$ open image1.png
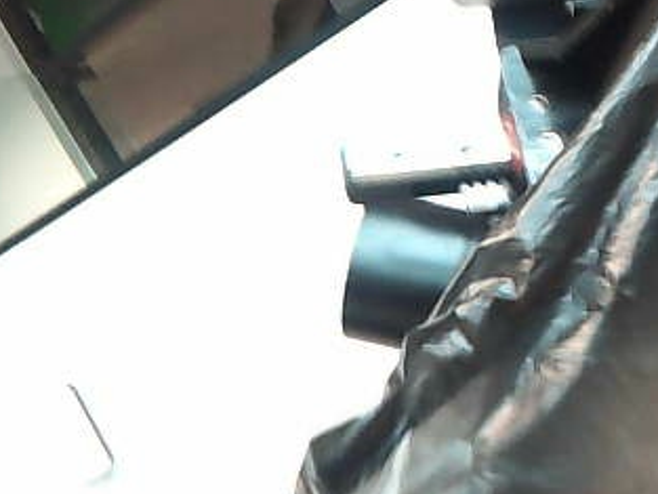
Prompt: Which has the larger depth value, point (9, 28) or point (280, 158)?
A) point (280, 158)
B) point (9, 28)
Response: B) point (9, 28)

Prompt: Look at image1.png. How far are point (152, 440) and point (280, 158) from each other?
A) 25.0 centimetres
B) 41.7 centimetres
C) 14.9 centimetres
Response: B) 41.7 centimetres

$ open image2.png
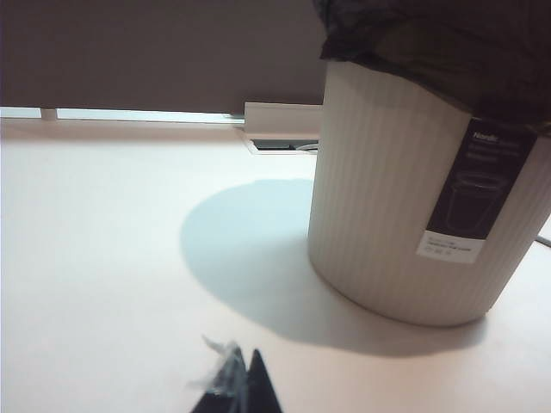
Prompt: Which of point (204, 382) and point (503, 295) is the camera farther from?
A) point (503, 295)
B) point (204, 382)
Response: A) point (503, 295)

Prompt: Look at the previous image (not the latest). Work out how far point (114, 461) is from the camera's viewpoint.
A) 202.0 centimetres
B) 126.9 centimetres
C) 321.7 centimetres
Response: B) 126.9 centimetres

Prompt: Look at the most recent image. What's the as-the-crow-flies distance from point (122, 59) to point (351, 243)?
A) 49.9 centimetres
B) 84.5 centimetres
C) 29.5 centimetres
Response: A) 49.9 centimetres

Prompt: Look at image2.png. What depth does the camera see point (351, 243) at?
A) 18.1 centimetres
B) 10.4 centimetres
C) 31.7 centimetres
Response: C) 31.7 centimetres

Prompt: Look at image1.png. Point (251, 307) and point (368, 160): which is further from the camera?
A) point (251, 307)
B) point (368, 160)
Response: A) point (251, 307)

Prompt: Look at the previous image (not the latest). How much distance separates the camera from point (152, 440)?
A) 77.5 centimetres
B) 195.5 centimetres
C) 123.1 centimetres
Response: C) 123.1 centimetres

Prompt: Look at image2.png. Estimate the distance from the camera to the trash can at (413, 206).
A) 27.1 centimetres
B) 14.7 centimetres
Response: A) 27.1 centimetres

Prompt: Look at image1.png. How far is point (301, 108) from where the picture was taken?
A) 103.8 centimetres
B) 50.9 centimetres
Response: A) 103.8 centimetres

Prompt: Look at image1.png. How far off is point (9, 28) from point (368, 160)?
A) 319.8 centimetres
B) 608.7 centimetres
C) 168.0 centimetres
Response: A) 319.8 centimetres

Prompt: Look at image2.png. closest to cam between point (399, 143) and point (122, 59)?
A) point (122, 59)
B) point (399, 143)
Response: B) point (399, 143)

